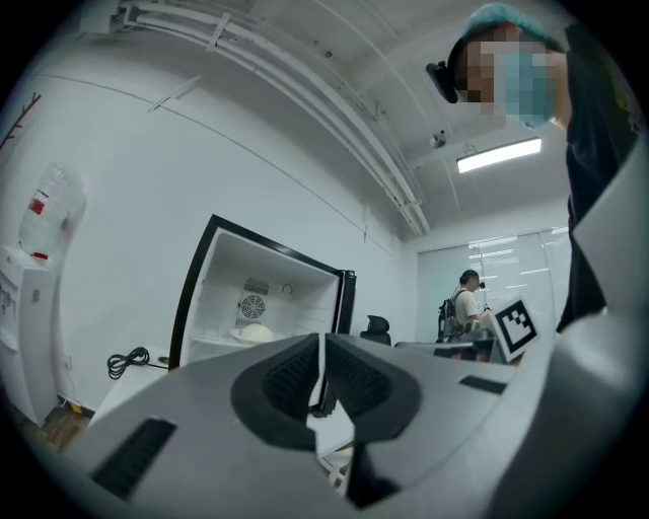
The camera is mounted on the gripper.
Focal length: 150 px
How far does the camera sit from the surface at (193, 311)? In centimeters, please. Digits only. 22.8
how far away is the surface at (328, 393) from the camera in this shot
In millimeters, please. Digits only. 366
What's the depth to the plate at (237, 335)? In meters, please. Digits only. 0.338
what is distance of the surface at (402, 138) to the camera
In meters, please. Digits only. 1.676
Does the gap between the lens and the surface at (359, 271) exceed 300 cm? no
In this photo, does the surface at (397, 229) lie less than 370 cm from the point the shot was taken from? yes
